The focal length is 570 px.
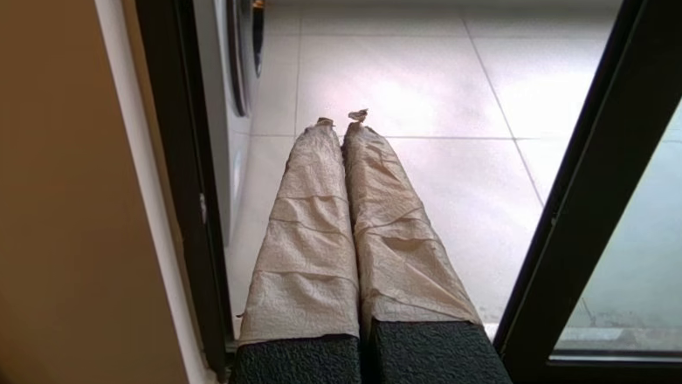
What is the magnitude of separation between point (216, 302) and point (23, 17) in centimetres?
52.5

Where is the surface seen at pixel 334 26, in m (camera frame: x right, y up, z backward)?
(-0.026, 0.615, -2.097)

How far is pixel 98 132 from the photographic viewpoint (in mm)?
578

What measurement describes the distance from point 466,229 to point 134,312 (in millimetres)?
867

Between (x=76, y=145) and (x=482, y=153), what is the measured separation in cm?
123.4

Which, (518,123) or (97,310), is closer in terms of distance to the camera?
(97,310)

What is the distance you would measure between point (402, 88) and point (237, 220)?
78.0cm

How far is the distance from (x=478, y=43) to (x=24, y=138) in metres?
1.718

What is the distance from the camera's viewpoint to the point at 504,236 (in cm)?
139.5

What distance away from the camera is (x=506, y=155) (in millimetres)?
1610

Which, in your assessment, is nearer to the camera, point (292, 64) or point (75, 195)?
point (75, 195)

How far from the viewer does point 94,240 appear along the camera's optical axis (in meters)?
0.689

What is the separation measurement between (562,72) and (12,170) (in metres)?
1.732

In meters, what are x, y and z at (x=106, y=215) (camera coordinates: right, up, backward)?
(-0.281, -0.028, -0.657)

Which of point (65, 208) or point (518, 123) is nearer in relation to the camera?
point (65, 208)

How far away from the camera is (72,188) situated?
63.3 cm

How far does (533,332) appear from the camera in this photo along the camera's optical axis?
2.979 feet

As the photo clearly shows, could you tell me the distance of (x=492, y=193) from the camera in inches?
59.09

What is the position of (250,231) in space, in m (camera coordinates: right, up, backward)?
(-0.215, -0.093, -1.319)

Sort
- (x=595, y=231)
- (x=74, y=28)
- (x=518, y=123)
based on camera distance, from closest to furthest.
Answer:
(x=74, y=28) → (x=595, y=231) → (x=518, y=123)

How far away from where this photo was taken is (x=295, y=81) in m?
1.860

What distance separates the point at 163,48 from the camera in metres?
0.613

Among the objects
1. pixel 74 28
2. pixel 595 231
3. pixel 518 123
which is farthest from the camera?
pixel 518 123
